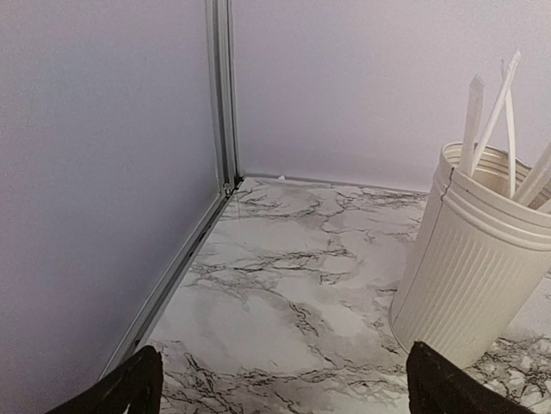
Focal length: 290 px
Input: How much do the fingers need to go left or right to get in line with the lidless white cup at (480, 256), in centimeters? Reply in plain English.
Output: The lateral offset of the lidless white cup at (480, 256) from the gripper fingertips is 11.3 cm to the right.
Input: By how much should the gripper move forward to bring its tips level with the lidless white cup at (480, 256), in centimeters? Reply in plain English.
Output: Along the gripper's pointing direction, the lidless white cup at (480, 256) lies ahead of the fingertips by 5.3 cm.
